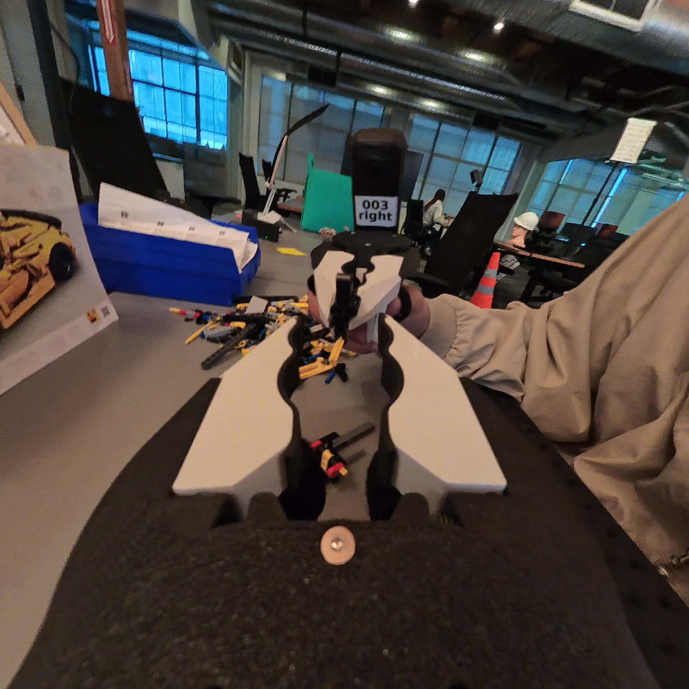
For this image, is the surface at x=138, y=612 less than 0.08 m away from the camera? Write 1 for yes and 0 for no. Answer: 1
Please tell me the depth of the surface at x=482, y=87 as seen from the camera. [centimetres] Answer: about 447.1 cm
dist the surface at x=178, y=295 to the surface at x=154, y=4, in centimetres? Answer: about 582.1 cm
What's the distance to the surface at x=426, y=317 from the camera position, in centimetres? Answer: about 31.3 cm
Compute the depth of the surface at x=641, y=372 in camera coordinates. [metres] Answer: about 0.296 m
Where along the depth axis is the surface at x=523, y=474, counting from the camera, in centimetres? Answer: about 6.5 cm
